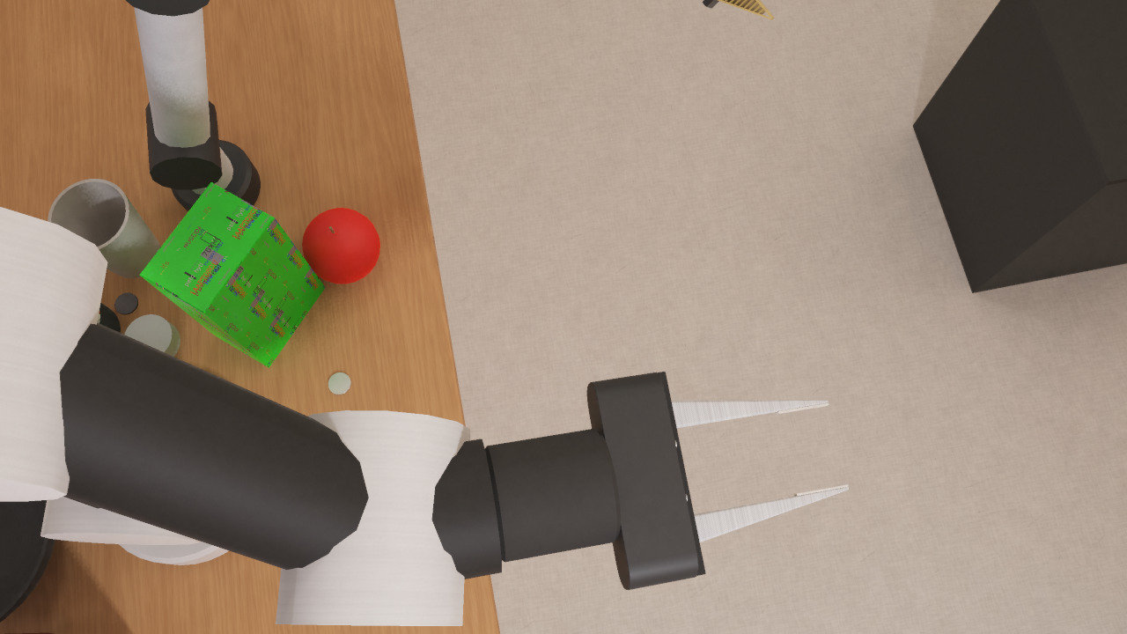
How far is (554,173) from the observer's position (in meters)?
1.944

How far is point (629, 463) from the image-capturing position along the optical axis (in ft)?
1.883

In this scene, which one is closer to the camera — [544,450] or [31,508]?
[544,450]

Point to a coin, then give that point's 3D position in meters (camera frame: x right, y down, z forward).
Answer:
(126, 304), at (-0.414, -0.012, 0.876)

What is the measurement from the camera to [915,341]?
182.7 cm

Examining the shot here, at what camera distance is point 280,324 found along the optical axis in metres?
0.833

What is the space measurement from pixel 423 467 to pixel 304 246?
377 mm

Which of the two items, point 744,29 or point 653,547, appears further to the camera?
point 744,29

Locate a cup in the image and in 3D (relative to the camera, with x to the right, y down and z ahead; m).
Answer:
(102, 220), at (-0.431, -0.090, 0.865)

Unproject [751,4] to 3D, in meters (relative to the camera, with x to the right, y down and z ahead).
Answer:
(0.167, -0.277, 0.820)

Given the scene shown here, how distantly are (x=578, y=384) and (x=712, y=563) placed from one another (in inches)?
16.40

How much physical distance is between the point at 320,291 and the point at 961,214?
1.415 metres

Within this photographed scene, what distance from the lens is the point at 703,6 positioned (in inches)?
81.57

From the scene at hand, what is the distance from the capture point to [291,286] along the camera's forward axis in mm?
816

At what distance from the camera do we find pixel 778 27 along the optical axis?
6.739ft

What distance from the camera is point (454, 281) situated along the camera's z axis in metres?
1.870

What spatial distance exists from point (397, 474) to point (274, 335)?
356 mm

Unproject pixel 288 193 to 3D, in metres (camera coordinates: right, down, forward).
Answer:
(-0.272, -0.122, 0.913)

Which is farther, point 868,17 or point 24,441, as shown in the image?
point 868,17
